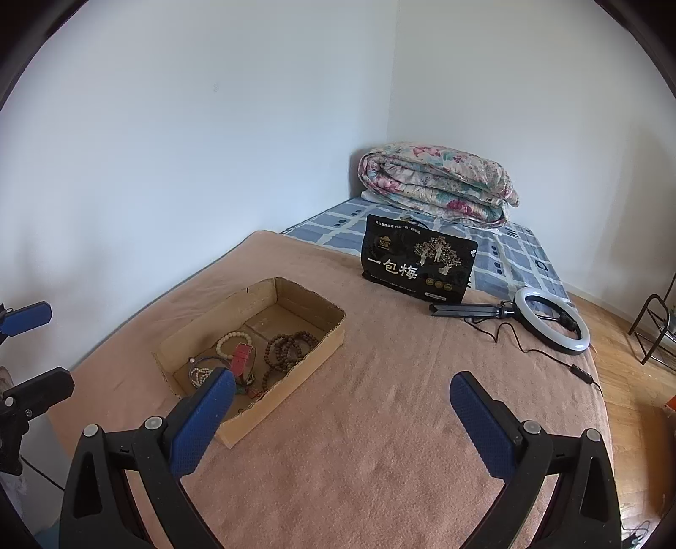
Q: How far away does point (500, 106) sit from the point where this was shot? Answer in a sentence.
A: Point (500, 106) is at a depth of 995 millimeters.
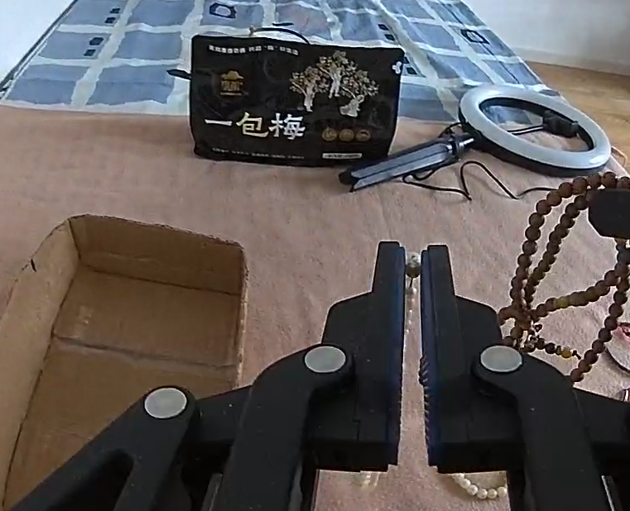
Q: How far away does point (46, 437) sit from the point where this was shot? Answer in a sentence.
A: Point (46, 437) is at a depth of 323 millimeters.
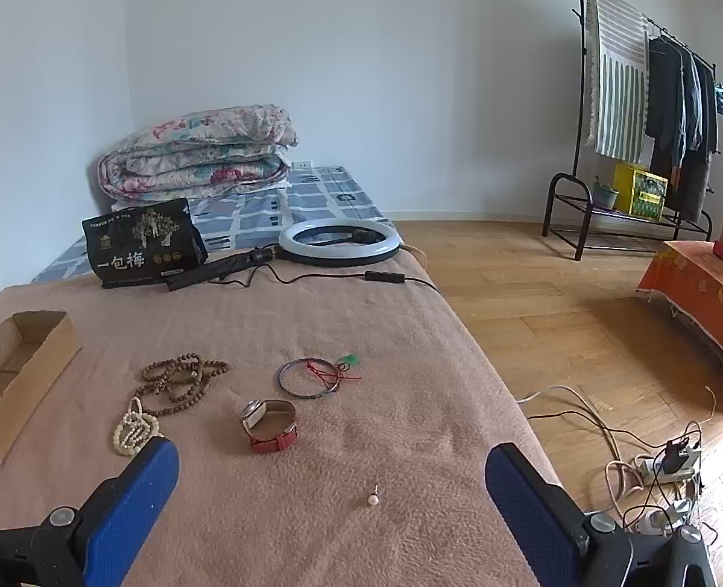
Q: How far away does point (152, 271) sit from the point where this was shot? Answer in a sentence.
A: Point (152, 271) is at a depth of 626 millimeters.
